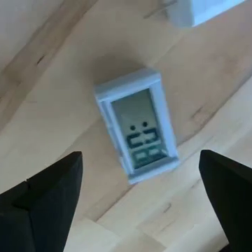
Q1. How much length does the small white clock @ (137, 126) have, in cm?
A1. 6.1

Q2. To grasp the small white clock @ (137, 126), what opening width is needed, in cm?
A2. 3.5

